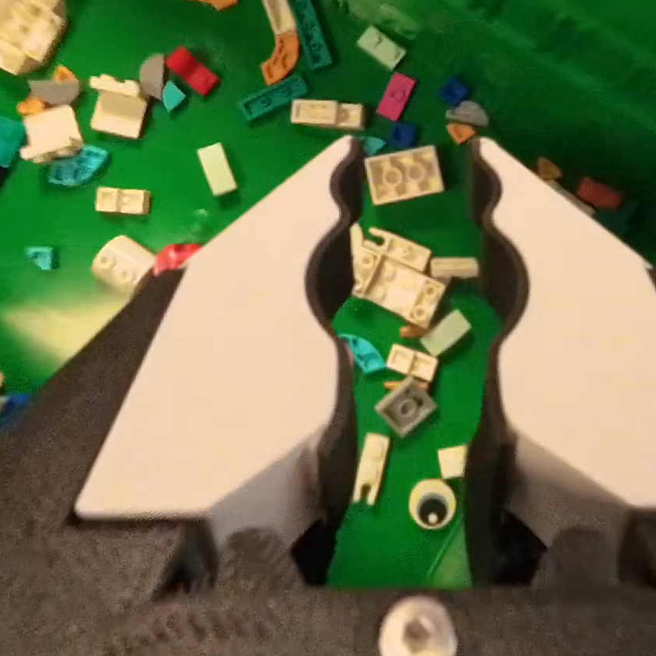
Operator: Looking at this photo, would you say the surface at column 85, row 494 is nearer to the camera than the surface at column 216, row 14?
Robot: Yes
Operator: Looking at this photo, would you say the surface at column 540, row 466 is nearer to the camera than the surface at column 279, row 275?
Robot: Yes
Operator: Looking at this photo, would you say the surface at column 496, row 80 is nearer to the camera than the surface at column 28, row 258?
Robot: Yes
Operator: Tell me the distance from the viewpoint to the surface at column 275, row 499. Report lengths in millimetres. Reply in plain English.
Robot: Roughly 73 mm from the viewpoint.
